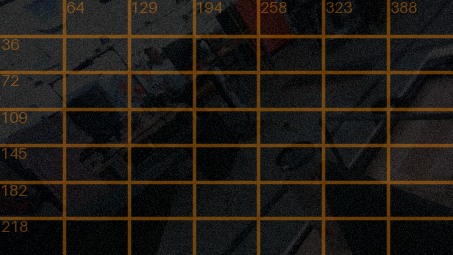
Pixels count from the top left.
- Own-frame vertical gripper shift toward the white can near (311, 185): Down
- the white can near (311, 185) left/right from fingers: Right by 0.089 metres
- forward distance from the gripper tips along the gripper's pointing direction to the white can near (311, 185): 0.141 metres
